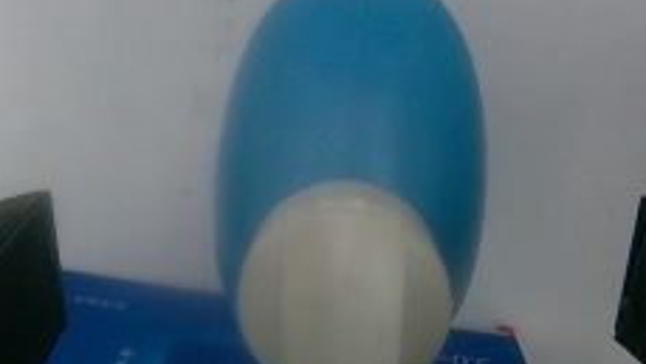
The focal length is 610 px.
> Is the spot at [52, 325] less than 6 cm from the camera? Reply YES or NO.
NO
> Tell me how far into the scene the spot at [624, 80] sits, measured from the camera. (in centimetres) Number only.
26.6
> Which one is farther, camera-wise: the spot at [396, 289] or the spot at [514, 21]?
spot at [514, 21]
